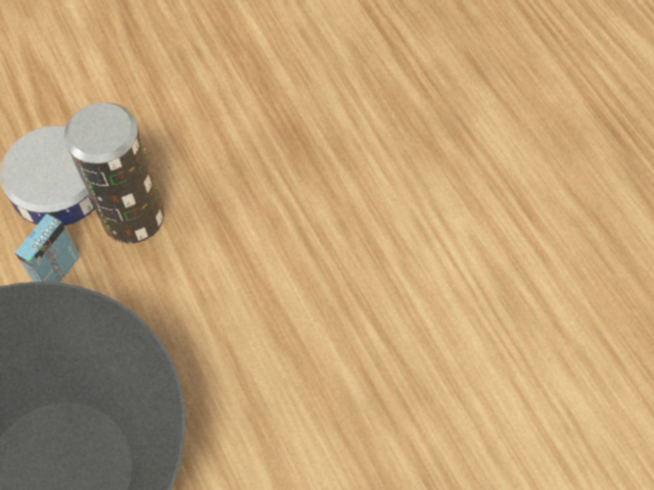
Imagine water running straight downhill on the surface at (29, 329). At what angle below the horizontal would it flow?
64 degrees
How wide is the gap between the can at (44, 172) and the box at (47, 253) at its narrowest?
2 centimeters
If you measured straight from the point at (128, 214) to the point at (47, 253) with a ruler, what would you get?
7 centimeters
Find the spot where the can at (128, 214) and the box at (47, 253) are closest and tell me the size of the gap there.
3 centimeters
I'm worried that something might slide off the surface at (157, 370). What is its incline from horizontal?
67 degrees
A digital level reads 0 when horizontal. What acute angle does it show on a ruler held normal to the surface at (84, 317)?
23 degrees
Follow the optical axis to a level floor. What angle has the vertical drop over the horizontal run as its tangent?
63 degrees
